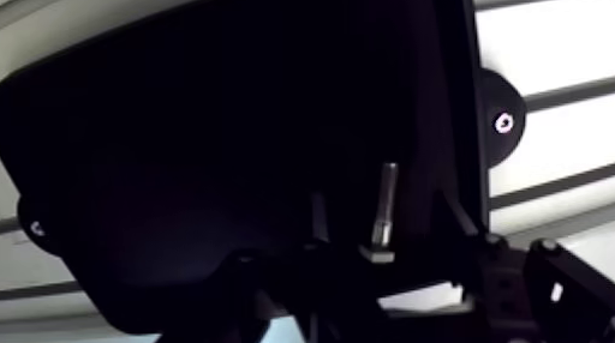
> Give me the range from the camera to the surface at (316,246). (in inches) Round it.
Roughly 5 inches
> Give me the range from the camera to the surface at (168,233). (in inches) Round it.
Roughly 8 inches
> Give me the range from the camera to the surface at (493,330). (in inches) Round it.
Roughly 4 inches
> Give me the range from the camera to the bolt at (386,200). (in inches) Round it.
Roughly 7 inches
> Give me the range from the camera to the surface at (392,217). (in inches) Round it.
Roughly 8 inches
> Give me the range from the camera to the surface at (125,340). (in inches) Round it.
Roughly 10 inches
